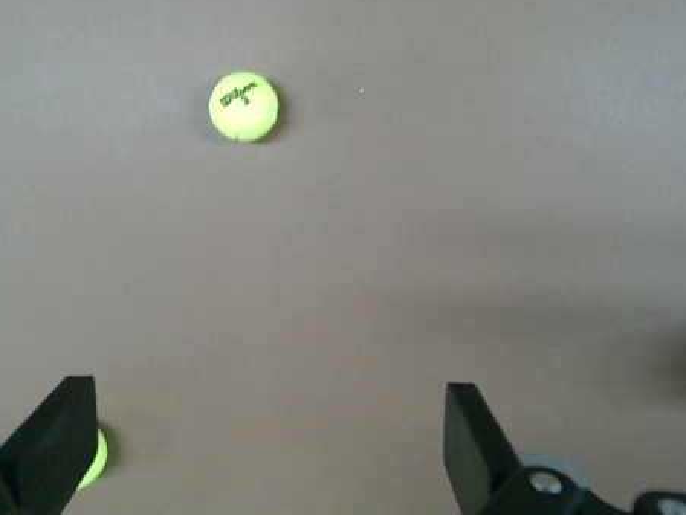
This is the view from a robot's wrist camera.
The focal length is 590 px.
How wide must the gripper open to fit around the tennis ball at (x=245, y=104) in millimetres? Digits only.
66
